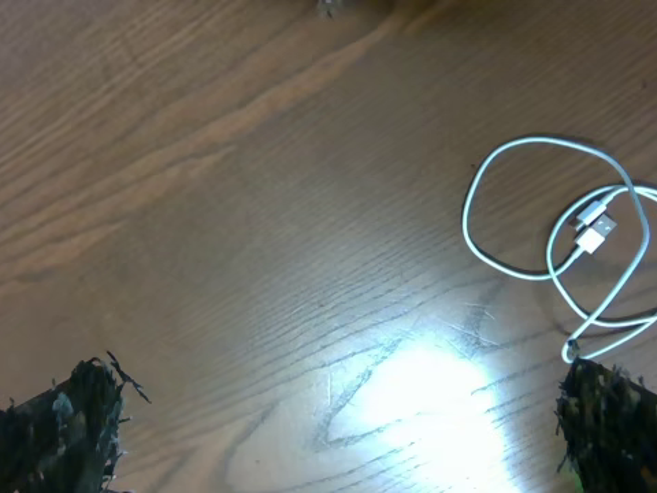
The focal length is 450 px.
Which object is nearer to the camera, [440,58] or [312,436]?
[440,58]

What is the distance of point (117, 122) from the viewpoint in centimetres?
32.2

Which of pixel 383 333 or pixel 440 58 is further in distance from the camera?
pixel 383 333

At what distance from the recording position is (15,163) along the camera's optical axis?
1.098ft

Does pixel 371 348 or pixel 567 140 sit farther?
pixel 371 348

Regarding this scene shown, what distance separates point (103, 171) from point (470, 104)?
0.267 metres

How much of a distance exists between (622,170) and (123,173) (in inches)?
13.63

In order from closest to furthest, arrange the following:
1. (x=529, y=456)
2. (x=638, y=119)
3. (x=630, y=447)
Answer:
(x=630, y=447), (x=638, y=119), (x=529, y=456)

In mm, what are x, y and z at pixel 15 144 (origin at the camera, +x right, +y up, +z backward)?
(-236, 77, -332)

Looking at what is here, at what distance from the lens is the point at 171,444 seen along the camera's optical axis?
362 mm

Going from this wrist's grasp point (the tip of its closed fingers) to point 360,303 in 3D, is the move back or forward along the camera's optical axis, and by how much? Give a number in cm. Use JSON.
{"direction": "forward", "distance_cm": 23.1}

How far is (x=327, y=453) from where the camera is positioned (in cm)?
35.0

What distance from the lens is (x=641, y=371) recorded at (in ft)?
1.030

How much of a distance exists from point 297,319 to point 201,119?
0.527 feet

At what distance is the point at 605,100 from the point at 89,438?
33.1 cm

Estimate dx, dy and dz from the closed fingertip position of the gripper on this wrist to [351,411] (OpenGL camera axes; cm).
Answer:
(1.7, -9.2, -24.6)

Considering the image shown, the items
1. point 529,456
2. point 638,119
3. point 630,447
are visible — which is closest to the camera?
point 630,447

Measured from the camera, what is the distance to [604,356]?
0.315 metres

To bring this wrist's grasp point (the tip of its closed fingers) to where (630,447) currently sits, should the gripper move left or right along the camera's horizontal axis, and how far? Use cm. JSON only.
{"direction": "right", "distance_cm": 4.9}

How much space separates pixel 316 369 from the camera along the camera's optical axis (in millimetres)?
338

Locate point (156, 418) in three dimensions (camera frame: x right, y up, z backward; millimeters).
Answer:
(-139, -139, -359)

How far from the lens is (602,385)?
0.256 feet

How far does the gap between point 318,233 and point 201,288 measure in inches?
3.88

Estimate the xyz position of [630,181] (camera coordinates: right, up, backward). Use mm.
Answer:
(199, 43, -290)

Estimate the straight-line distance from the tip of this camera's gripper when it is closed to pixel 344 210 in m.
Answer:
0.229

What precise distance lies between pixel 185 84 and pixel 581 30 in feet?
0.873

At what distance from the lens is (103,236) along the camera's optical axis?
337mm
